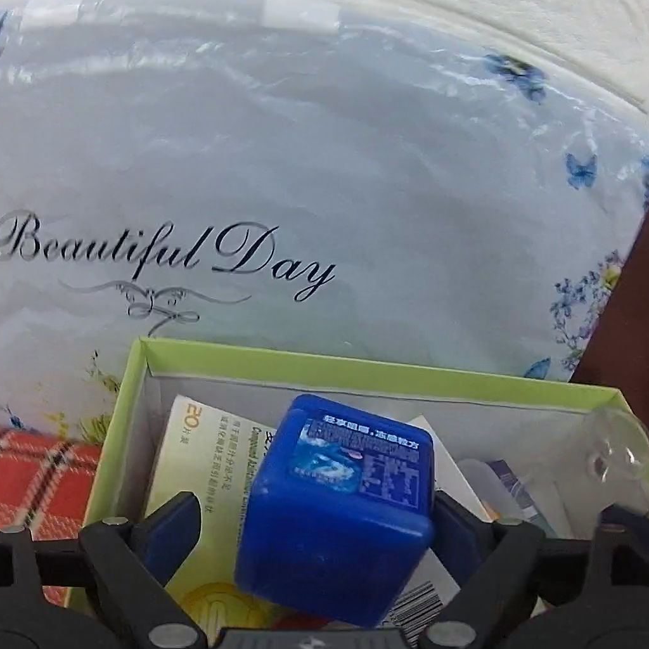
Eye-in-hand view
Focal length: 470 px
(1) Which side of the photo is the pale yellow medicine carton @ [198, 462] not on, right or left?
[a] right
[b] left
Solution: a
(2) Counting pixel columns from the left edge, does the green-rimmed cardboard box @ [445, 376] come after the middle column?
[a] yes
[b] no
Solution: a
